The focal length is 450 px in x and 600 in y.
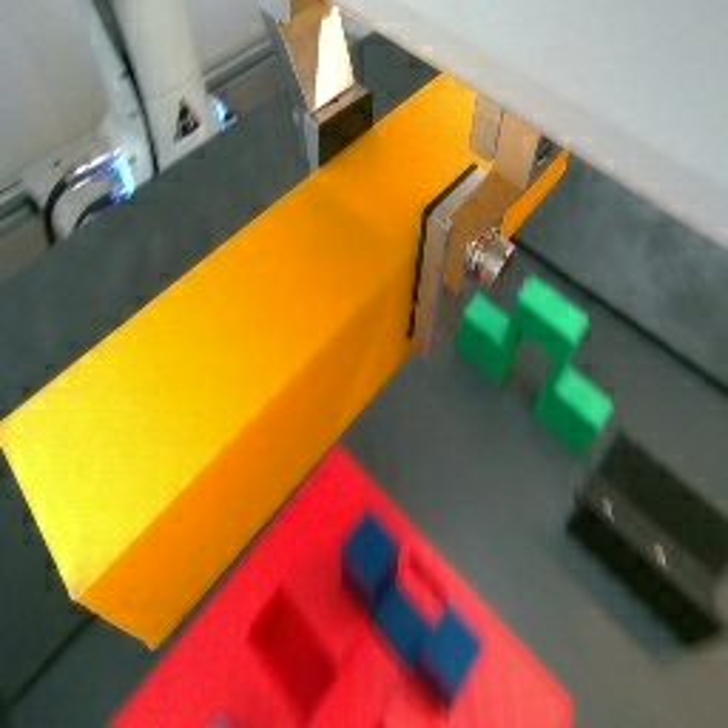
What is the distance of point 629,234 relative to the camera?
58.0 cm

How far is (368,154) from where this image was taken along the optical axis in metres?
0.15

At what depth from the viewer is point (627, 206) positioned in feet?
1.98

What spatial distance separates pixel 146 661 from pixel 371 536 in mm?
217

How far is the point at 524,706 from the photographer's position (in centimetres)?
30.4

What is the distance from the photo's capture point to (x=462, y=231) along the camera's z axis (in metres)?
0.12

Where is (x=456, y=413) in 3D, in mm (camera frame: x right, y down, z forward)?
(108, 37, 476)

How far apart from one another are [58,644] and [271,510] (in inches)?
13.81

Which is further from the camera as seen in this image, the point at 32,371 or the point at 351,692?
the point at 32,371

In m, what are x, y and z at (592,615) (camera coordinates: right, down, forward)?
(0.206, 0.162, 0.382)

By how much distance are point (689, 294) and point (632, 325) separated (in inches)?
2.75

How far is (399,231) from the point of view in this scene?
131 mm

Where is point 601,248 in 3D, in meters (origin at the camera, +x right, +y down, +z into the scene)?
(0.320, -0.116, 0.576)

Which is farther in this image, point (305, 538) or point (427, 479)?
point (427, 479)

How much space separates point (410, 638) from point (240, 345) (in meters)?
0.28

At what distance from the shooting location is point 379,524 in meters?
0.31

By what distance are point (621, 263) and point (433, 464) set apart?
13.07 inches

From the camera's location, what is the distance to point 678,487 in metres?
0.40

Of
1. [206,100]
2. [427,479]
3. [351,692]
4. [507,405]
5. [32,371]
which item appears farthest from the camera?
[206,100]

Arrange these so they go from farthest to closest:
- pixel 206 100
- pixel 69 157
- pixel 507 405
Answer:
pixel 69 157
pixel 206 100
pixel 507 405

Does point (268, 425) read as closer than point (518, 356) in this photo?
Yes

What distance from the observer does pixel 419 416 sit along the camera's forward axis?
475mm

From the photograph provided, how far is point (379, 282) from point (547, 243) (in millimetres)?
537
